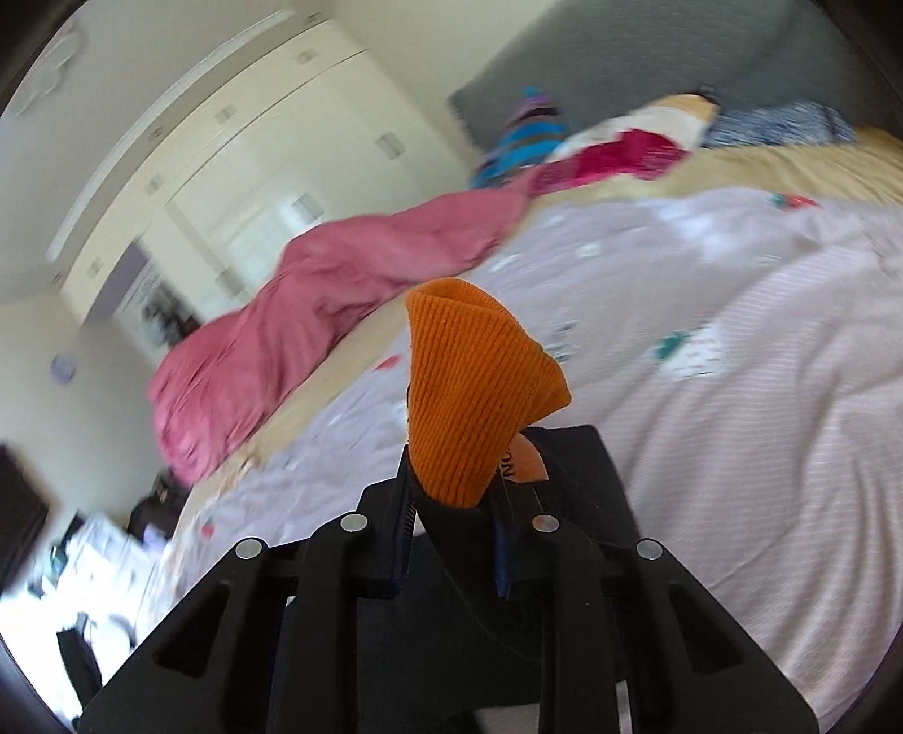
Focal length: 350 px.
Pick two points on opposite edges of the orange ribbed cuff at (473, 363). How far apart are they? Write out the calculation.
Real size ≈ 4.7 cm
Opposite edges: (407, 436), (515, 319)
Apparent size = √((515 - 407)² + (436 - 319)²) = 159 px
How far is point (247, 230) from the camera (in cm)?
211.0
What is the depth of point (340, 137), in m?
2.096
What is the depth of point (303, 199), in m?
2.184
